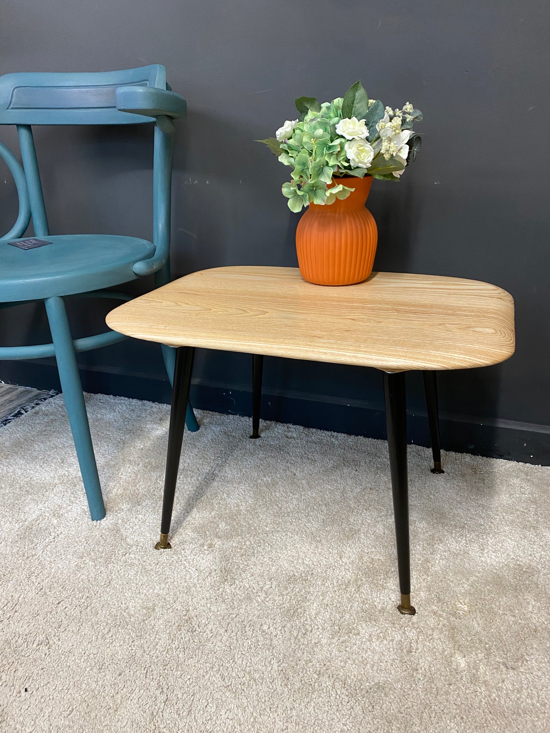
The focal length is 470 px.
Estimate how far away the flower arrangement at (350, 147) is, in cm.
79.1
